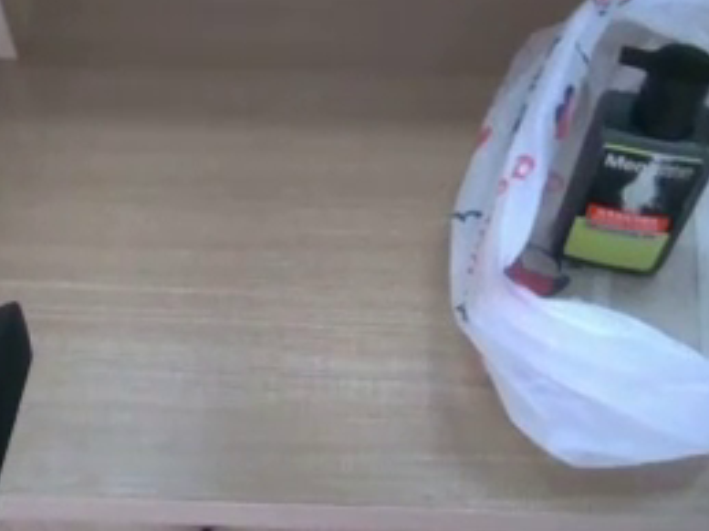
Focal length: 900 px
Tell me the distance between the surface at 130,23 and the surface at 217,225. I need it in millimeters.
197

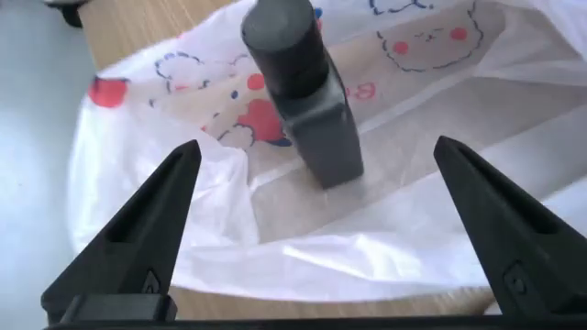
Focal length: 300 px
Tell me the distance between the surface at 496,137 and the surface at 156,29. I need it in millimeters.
327

